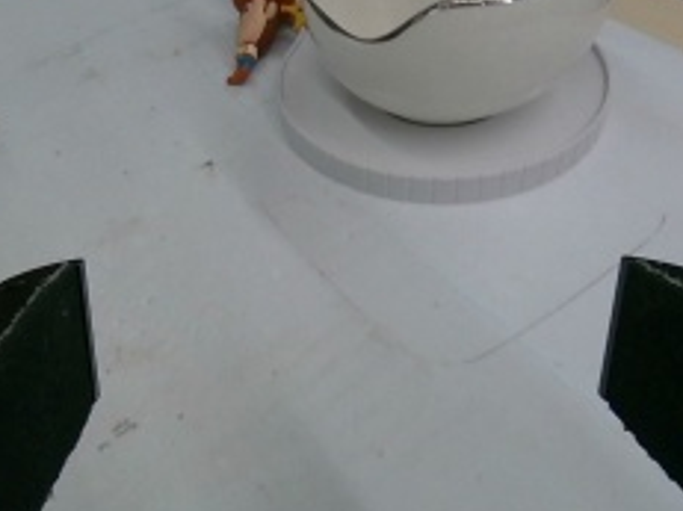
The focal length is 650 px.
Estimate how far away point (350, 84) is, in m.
0.284
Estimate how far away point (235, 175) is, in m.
0.316
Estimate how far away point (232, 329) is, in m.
0.256
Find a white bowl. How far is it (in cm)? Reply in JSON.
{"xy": [427, 66], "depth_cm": 25.2}
